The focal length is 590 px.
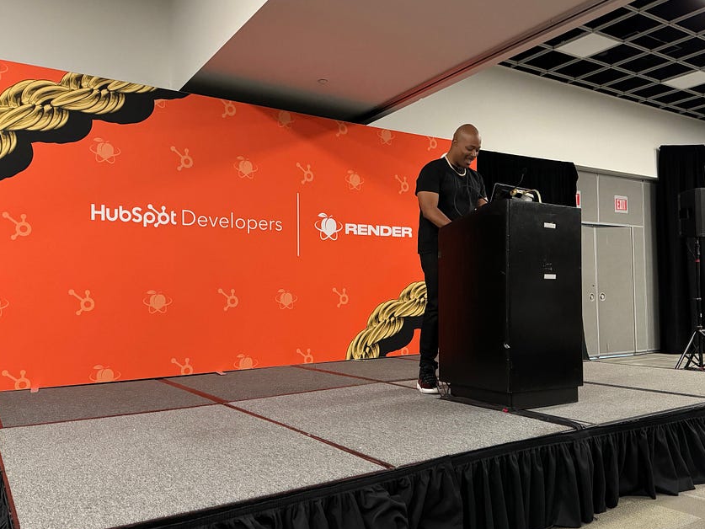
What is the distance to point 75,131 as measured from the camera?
3906 millimetres

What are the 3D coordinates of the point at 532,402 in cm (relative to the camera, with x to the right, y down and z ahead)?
(76, 58, 244)

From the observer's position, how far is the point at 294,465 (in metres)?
1.71

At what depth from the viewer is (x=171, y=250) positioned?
419 cm

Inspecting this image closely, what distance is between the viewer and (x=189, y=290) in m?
4.24

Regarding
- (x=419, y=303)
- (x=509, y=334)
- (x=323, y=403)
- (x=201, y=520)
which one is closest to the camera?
(x=201, y=520)

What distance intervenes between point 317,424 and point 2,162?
2748 mm

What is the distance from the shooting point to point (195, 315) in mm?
4254

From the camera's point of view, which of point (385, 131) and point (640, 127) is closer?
point (385, 131)

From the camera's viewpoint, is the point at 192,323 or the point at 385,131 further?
the point at 385,131

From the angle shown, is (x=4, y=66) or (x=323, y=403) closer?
(x=323, y=403)

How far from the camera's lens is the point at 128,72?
14.9 feet

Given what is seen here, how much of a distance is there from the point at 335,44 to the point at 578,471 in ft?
9.82

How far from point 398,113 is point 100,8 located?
2677 millimetres

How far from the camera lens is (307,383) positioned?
3500 mm

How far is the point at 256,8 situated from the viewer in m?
3.48

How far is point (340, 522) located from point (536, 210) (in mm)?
1491

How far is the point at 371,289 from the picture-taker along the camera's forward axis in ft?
16.6

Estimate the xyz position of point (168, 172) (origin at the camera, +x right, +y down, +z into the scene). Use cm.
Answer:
(-130, -65, 422)

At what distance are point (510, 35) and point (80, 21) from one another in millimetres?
3036

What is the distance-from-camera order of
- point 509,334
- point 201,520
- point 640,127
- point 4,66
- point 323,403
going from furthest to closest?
point 640,127
point 4,66
point 323,403
point 509,334
point 201,520

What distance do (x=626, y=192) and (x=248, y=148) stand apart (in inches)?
211

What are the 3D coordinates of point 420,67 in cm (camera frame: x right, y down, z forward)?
(49, -141, 425)
